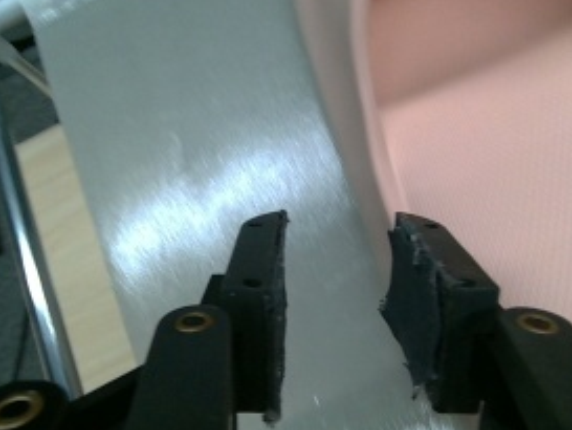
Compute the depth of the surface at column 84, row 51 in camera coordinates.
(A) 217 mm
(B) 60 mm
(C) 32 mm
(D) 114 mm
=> (A) 217 mm
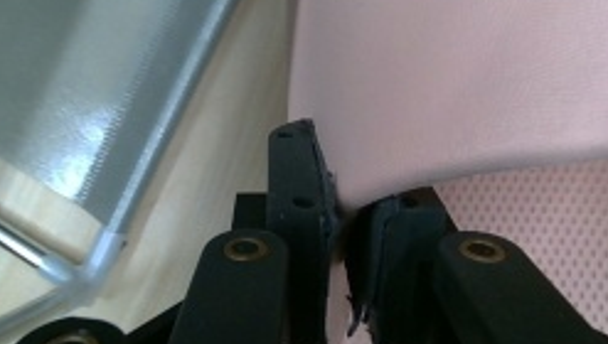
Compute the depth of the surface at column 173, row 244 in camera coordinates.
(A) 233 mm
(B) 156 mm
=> (A) 233 mm
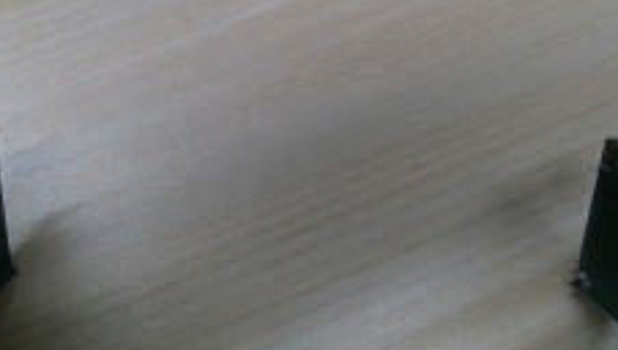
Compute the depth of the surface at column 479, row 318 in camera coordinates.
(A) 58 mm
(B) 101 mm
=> (B) 101 mm
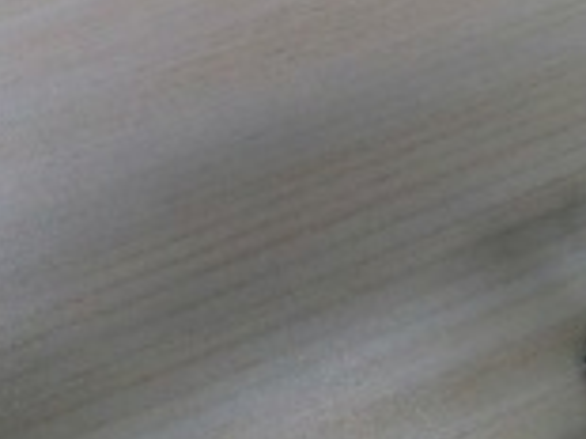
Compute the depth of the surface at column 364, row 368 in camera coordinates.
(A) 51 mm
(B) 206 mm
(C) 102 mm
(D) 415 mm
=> (C) 102 mm
